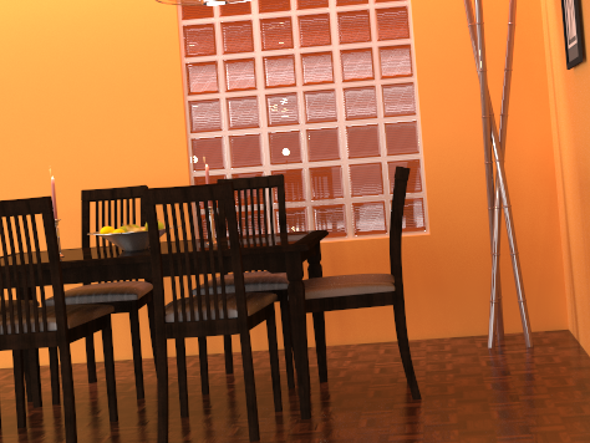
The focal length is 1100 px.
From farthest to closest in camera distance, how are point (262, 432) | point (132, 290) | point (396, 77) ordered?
point (396, 77)
point (132, 290)
point (262, 432)

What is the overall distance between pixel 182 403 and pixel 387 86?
1846 millimetres

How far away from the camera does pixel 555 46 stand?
4480 millimetres

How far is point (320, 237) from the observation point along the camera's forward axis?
4.04 meters

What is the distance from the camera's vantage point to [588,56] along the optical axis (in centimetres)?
361

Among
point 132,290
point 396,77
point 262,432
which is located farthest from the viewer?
point 396,77

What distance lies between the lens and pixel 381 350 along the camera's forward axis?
486cm

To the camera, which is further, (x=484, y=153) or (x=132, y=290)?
(x=484, y=153)

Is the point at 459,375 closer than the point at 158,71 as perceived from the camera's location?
Yes

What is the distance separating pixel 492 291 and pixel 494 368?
53cm

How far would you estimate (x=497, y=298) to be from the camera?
4688 mm

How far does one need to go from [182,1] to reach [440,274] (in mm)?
1783

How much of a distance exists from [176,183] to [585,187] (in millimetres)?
1989

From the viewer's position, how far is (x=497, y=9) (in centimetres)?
491

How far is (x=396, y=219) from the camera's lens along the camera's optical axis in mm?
3828

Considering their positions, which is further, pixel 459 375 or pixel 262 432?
pixel 459 375

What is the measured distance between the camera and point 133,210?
15.3ft

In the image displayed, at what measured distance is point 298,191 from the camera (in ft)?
16.7

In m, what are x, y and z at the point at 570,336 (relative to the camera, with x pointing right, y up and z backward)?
(1.19, -0.50, -4.78)

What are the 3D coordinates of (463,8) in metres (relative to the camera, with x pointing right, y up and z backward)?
(0.77, 0.97, -4.93)

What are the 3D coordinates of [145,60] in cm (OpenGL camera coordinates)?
(-70, 75, -513)

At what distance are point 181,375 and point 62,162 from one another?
5.51 ft

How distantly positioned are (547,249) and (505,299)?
0.29 m
